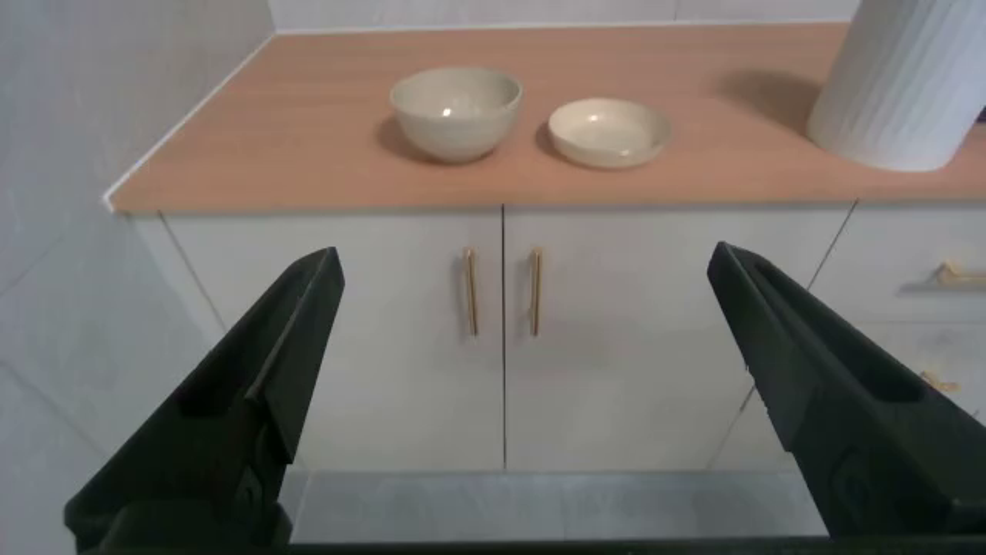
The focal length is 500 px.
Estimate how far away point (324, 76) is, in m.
0.779
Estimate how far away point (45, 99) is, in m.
0.453
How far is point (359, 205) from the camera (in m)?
0.519
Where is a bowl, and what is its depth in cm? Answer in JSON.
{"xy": [456, 102], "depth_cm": 60.1}
